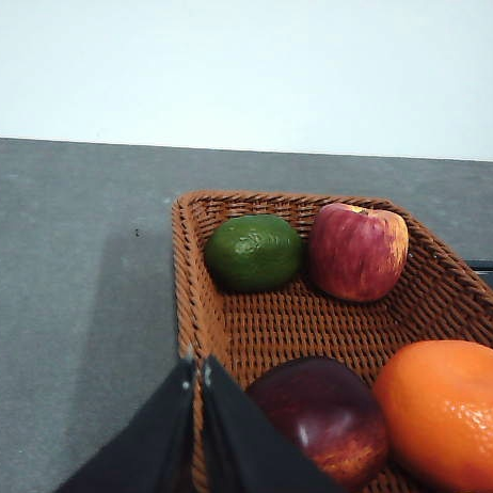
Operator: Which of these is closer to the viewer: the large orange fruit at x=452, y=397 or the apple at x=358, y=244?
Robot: the large orange fruit
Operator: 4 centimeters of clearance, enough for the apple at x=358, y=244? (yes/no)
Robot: No
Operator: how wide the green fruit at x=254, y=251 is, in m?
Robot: roughly 0.074 meters
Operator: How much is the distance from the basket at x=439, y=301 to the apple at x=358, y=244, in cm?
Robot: Roughly 6.5 centimeters.
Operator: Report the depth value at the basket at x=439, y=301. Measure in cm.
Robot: Roughly 32.9 centimeters.
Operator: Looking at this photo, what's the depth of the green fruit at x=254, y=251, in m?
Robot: 0.345 meters from the camera.
